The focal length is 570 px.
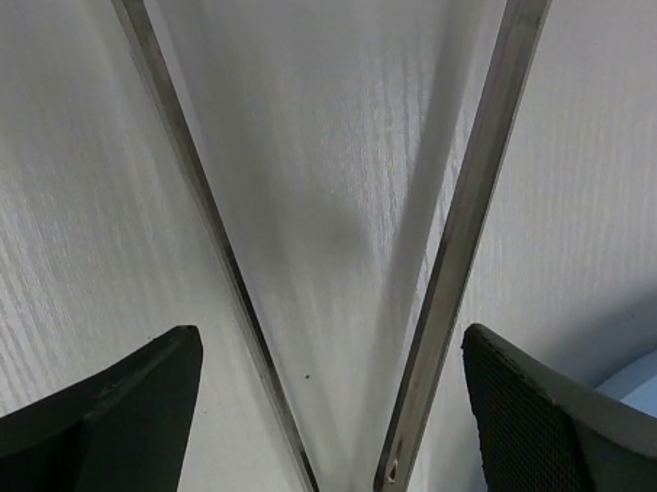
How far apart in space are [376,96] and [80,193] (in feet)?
0.289

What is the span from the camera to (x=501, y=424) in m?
0.115

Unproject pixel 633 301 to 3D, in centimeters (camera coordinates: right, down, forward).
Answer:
(11.2, 2.0, 20.8)

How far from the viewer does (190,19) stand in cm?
15.0

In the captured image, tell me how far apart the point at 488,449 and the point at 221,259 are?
0.092 m

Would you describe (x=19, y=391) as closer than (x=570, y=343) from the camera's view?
Yes

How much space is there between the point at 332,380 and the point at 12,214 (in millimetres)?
111

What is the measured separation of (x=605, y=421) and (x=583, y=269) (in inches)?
4.98

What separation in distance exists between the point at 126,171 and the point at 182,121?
0.021 meters

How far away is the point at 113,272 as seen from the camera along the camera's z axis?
0.166 metres

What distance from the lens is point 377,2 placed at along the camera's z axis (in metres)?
0.158

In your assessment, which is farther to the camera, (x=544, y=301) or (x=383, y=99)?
(x=544, y=301)

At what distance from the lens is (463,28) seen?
16.4cm

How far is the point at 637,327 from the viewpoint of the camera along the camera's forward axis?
0.212 m

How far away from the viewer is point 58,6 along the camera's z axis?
5.61 inches

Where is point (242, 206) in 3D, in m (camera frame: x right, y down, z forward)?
(-0.025, -0.011, 0.168)

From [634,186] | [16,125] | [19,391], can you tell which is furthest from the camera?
[634,186]

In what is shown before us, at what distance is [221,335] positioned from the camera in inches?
7.06

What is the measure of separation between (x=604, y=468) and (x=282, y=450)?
145mm

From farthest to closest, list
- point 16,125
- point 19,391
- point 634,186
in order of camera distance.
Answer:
point 634,186 → point 19,391 → point 16,125

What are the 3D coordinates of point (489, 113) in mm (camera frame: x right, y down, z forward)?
(49, -40, 174)

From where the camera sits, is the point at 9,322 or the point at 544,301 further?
the point at 544,301

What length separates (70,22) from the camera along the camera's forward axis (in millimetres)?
144
